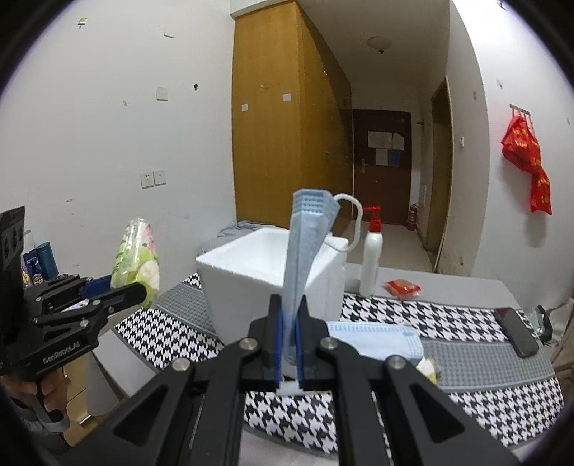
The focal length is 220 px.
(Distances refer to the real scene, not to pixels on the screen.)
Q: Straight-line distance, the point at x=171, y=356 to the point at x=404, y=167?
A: Roughly 3.73 m
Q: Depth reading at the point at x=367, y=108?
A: Roughly 2.95 m
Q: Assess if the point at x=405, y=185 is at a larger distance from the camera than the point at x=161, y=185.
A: Yes
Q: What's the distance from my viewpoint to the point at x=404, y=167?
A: Roughly 3.04 m
